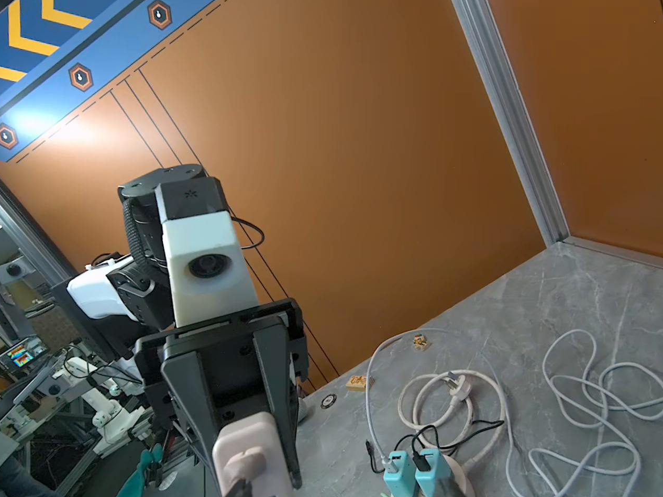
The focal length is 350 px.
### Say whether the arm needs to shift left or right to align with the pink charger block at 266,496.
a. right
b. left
b. left

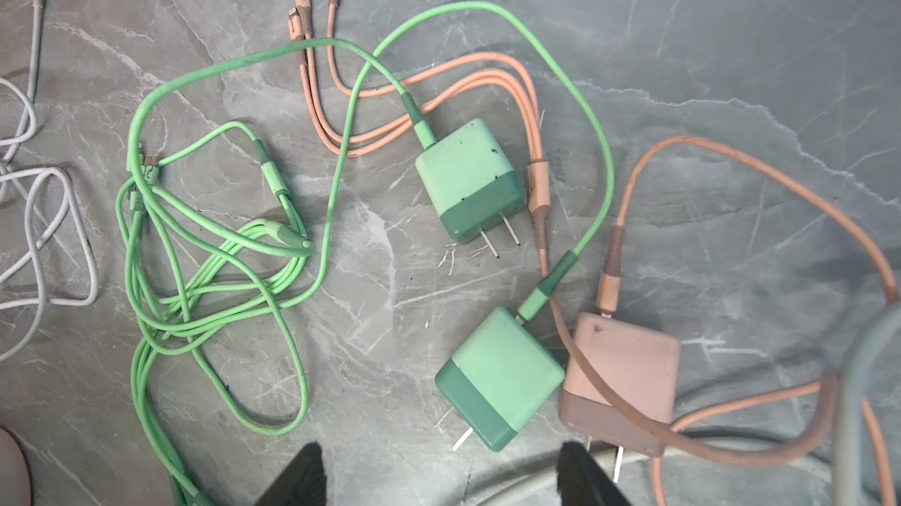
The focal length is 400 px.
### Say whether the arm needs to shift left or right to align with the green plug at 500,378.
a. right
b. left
a. right

